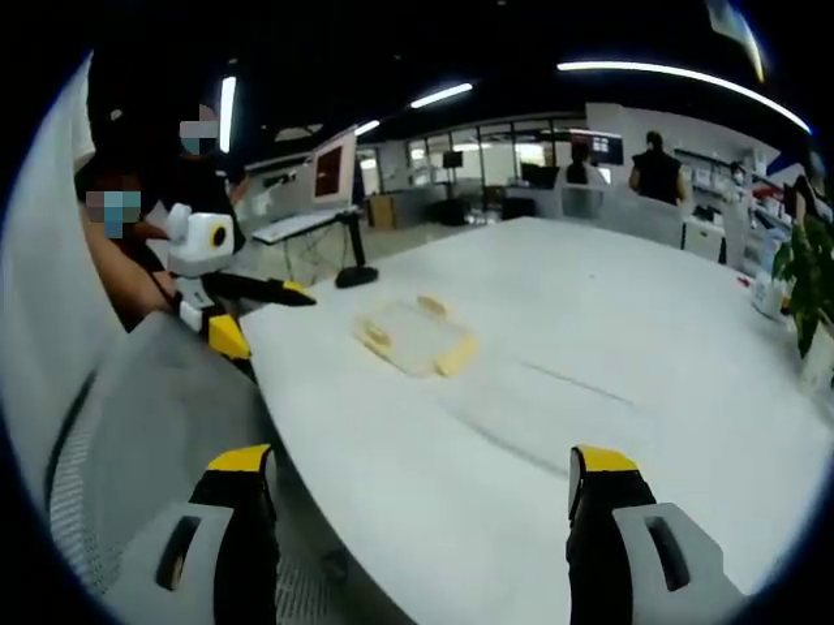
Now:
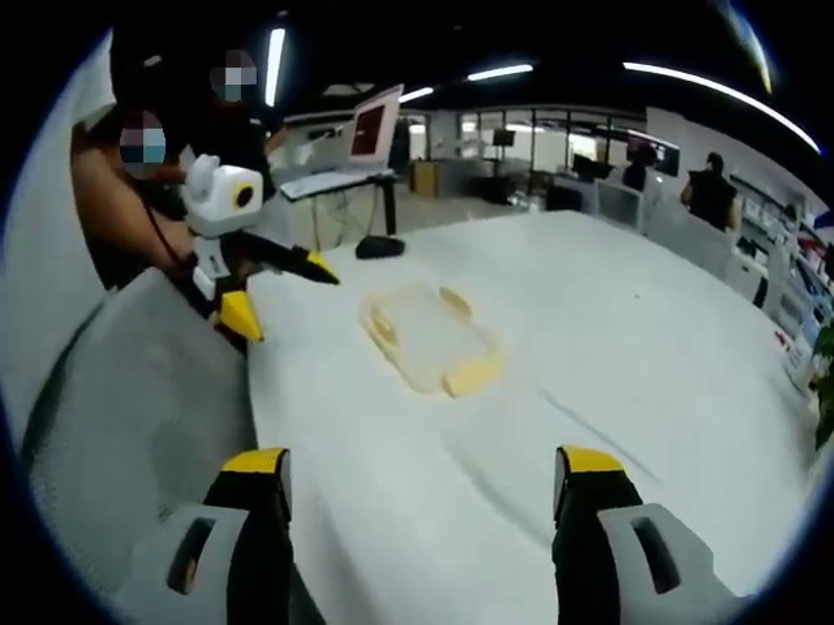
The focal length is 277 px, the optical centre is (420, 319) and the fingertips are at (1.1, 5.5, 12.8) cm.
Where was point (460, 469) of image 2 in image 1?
[462, 424]
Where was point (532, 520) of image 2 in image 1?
[535, 453]
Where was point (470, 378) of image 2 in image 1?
[457, 361]
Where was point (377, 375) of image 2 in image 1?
[374, 373]
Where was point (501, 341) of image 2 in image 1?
[478, 330]
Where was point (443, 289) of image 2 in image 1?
[420, 297]
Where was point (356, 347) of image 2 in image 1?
[352, 355]
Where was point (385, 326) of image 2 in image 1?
[377, 332]
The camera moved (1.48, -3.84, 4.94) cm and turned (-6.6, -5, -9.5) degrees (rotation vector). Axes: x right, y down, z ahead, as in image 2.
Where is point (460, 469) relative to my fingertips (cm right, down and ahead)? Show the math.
In image 1: (462, 424)
Lens distortion: too large to triangulate
Depth by eye ≈ 18.7 cm
Right of the camera ≈ 3.1 cm
Down from the camera ≈ 11.4 cm
From the fingertips = (right, down, depth) - fingertips = (3.1, 11.4, 18.7) - (1.1, 5.5, 12.8) = (2.0, 5.9, 5.9) cm
Would the fingertips close on that exact spot? no
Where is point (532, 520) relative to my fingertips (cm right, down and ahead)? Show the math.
In image 1: (535, 453)
Lens distortion: too large to triangulate
Depth by eye ≈ 14.6 cm
Right of the camera ≈ 7.9 cm
Down from the camera ≈ 14.3 cm
From the fingertips = (right, down, depth) - fingertips = (7.9, 14.3, 14.6) - (1.1, 5.5, 12.8) = (6.8, 8.8, 1.8) cm
Would the fingertips close on that exact spot? no
